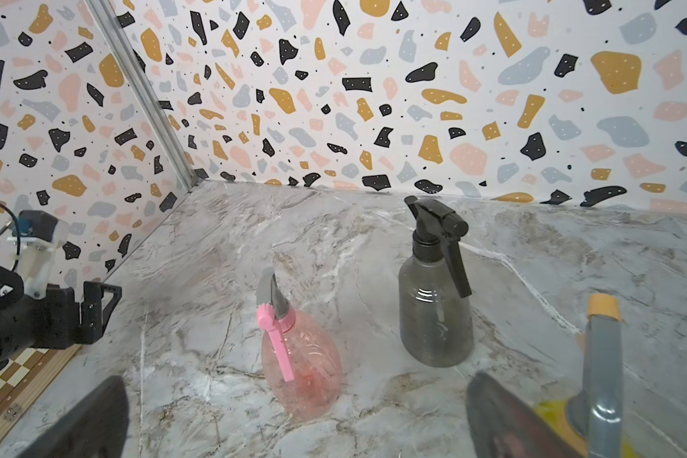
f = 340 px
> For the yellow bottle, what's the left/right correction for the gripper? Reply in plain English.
Maybe 165 millimetres to the right.
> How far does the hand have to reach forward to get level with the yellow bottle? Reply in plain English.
Approx. 63 millimetres.
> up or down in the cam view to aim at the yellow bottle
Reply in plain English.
That's a move down.
